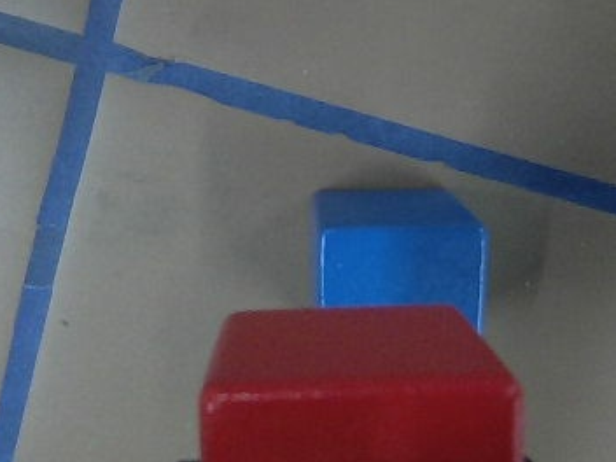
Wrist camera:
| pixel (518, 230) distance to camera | 288mm |
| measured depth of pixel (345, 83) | 272mm |
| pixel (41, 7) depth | 260mm |
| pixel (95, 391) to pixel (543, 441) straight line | 168mm |
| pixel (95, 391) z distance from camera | 297mm |
